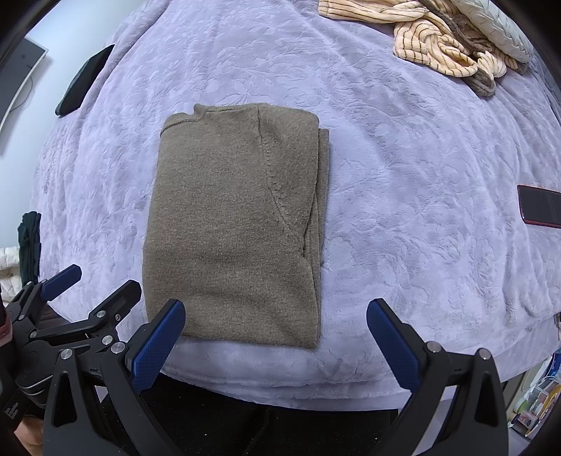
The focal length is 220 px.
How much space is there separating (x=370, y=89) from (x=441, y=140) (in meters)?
0.125

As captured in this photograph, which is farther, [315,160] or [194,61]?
[194,61]

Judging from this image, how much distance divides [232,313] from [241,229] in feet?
0.289

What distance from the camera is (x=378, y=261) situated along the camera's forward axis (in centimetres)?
21.0

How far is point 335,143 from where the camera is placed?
23.7cm

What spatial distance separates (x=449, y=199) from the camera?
0.679 ft

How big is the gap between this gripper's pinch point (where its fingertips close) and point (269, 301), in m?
0.085

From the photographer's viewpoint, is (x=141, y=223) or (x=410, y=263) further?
(x=141, y=223)

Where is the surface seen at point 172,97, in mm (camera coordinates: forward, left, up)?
(287, 179, 247)

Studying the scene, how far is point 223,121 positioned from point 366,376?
352 millimetres

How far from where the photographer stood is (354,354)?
7.90 inches

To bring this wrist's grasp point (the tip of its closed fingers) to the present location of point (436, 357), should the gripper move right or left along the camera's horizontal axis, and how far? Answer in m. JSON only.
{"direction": "right", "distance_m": 0.059}

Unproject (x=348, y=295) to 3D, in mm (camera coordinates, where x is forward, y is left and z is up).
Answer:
(210, -76, -59)

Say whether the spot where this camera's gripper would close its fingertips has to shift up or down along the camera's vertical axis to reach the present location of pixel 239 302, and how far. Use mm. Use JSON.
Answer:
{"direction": "down", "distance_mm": 29}

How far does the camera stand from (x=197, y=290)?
0.220 meters

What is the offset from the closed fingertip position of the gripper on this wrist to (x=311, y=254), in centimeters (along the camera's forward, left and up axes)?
(8.5, -3.5, 2.1)

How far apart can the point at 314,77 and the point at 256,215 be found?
0.234 m

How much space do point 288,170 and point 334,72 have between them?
7.99 inches

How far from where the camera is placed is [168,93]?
29.0cm

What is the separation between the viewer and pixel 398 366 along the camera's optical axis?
68mm

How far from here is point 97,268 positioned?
284mm

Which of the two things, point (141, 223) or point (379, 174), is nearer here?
point (379, 174)

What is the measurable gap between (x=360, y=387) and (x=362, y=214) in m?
0.208

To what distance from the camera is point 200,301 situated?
0.728ft

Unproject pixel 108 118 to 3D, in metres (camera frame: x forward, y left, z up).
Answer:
(0.320, 0.374, 0.270)
